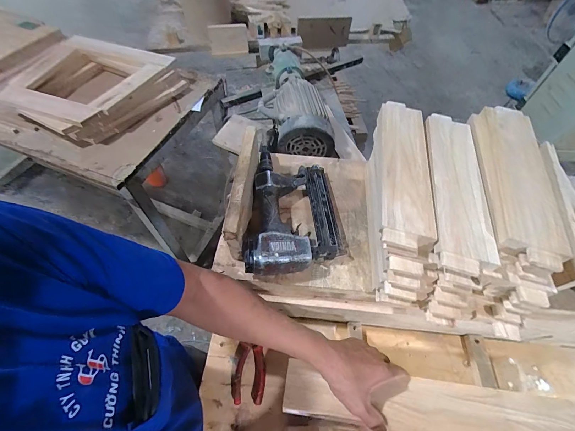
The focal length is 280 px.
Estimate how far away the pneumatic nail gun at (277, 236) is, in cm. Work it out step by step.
Endpoints: (265, 145), (265, 276)
True span ≈ 24.2 cm
Span in pixels = 276 - 145 = 131 px
Depth = focal length · true span / span in pixels = 280 · 24.2 / 131 = 51.7 cm
